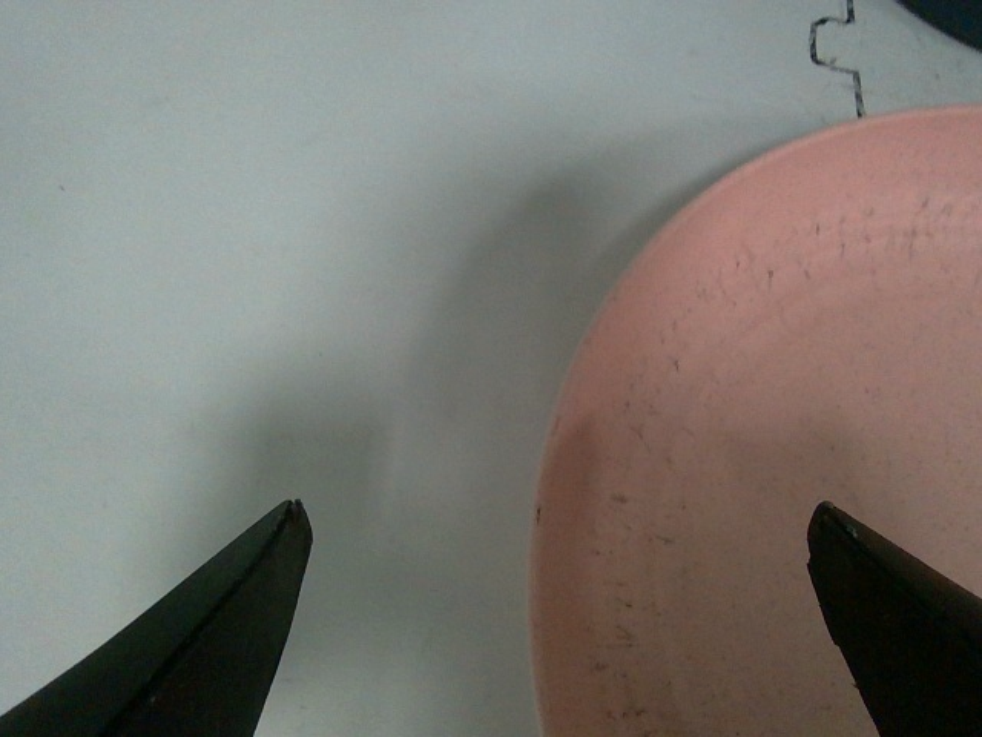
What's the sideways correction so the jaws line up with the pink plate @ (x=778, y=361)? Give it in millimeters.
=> right: 63
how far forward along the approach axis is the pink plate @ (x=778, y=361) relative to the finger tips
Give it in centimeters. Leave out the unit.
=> 5.6
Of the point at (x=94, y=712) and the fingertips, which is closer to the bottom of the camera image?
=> the point at (x=94, y=712)
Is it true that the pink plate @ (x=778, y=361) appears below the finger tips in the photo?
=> no
